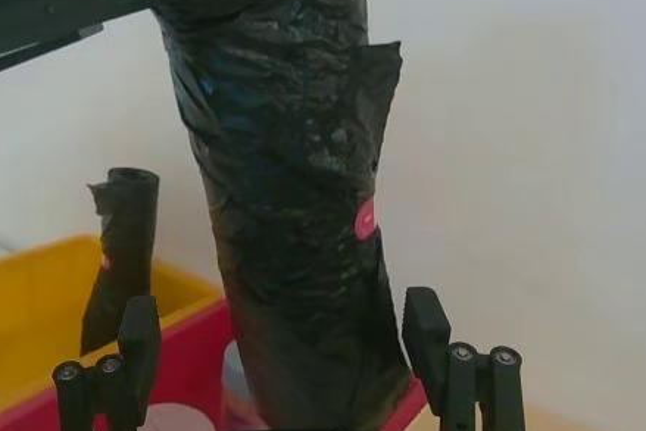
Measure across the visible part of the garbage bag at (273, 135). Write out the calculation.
Actual size ≈ 4.5 cm
Endpoints: (193, 152), (388, 112)
Size in the image = √((388 − 193)² + (152 − 112)²) = 199 px
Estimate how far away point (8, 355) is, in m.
0.474
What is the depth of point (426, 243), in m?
0.388
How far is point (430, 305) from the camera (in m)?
0.169
